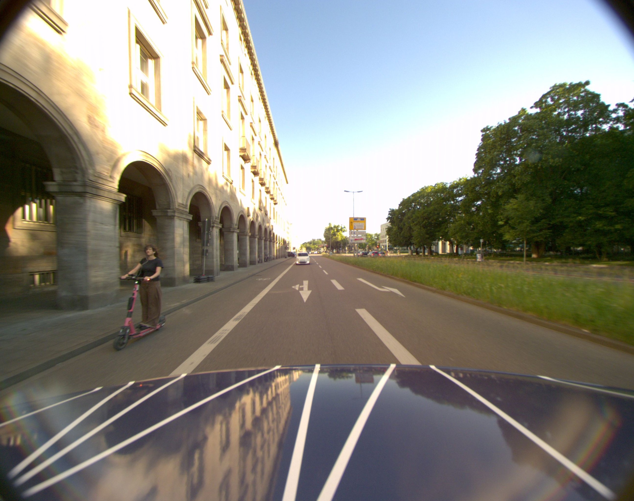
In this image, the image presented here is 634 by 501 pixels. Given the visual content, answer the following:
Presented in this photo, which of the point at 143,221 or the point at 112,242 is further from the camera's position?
the point at 143,221

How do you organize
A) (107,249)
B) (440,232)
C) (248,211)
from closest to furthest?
(107,249)
(248,211)
(440,232)

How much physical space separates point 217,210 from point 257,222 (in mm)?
10878

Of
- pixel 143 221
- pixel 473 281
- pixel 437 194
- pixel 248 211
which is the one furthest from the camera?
pixel 437 194

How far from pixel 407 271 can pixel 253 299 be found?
715 cm

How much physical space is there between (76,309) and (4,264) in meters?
3.66

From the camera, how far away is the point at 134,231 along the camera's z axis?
11.5 metres

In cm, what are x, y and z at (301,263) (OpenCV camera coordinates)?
(-189, 117, 2561)

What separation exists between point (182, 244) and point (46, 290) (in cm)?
433

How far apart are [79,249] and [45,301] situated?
3385 millimetres

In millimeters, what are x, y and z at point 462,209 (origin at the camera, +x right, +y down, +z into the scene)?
(21391, -6425, 33102)

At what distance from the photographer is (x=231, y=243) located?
1636 centimetres

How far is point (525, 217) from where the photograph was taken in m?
21.2

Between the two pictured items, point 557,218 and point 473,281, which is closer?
point 473,281

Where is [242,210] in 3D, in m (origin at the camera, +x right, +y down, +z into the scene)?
(-6.29, -3.49, 18.36)

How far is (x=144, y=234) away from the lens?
12.1 m

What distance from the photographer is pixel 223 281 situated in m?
11.9

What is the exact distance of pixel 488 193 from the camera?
27156 mm

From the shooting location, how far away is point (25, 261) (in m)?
7.00

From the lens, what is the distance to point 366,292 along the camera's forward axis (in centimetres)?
866

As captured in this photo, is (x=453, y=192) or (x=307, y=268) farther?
(x=453, y=192)

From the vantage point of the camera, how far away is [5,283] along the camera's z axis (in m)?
6.52

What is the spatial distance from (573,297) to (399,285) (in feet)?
17.5
